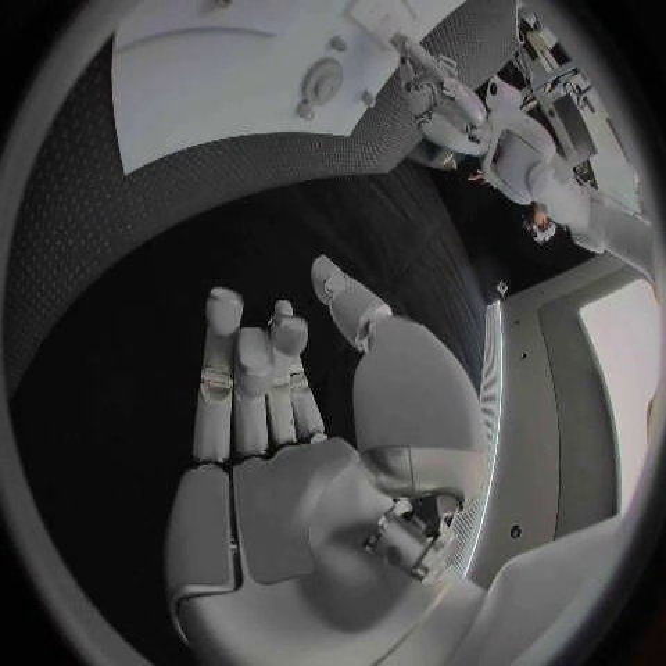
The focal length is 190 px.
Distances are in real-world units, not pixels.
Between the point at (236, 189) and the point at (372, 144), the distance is 37.4cm.
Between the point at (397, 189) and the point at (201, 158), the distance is 178.7cm.
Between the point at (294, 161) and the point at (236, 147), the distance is 13.8cm.
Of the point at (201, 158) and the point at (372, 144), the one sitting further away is the point at (372, 144).
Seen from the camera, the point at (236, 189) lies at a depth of 25.6cm.
